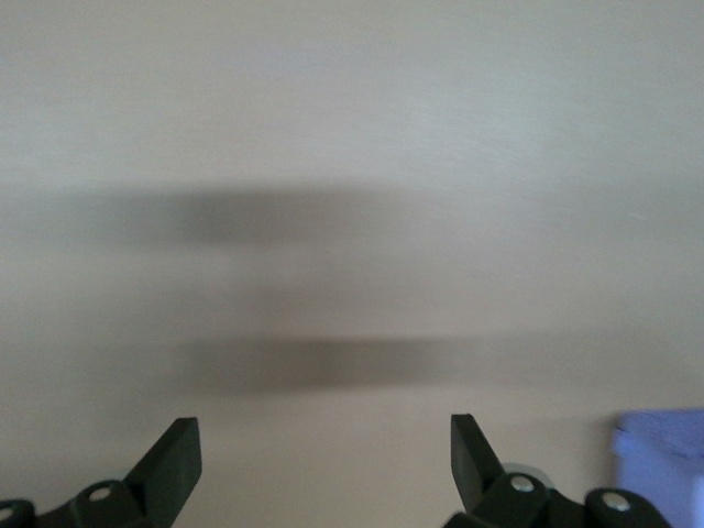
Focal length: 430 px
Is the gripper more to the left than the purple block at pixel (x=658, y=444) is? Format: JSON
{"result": true}

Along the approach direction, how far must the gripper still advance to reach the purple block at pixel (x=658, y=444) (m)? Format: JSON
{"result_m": 0.048}

